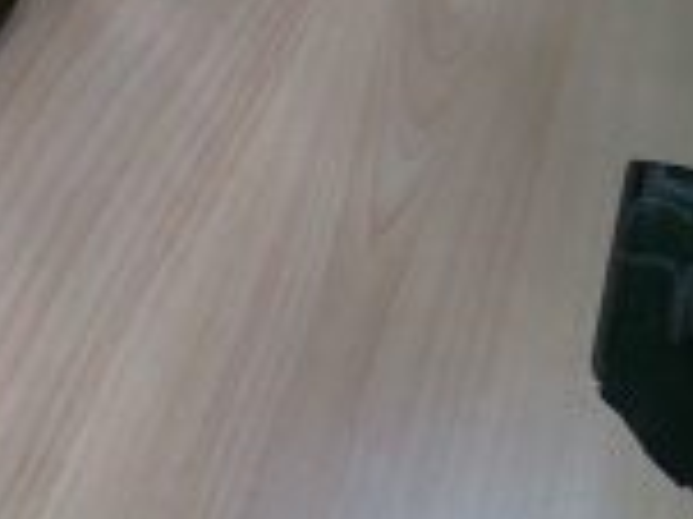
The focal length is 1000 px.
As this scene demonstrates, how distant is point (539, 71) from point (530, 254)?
78 millimetres

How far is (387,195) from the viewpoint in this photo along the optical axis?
1.029 ft

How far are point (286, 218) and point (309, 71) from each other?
0.056m

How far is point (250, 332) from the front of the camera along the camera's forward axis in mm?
269

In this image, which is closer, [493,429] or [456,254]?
[493,429]

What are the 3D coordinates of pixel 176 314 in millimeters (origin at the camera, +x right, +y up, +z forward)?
(-44, -15, 260)

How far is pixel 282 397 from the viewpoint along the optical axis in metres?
0.266

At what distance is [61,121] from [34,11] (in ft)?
0.125

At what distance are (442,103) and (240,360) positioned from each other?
12.6 cm

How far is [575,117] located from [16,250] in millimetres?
211

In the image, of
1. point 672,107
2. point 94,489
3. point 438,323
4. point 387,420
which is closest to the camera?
point 94,489

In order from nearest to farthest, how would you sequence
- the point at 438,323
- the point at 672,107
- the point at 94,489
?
the point at 94,489 < the point at 438,323 < the point at 672,107

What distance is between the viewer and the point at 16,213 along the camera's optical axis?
248mm

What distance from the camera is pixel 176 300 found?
0.858 feet

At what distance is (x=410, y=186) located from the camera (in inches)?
12.61

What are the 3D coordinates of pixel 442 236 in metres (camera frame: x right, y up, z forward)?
(0.027, 0.007, 0.317)

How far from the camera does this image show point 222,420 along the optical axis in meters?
0.254

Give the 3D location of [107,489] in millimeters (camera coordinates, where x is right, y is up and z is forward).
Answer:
(-56, -54, 231)

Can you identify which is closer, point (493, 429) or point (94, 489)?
point (94, 489)

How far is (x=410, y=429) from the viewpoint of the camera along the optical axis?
28.2 cm

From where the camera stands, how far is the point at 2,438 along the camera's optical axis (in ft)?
0.732

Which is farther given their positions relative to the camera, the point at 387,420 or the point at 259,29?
the point at 259,29

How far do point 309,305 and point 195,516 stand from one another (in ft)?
0.228
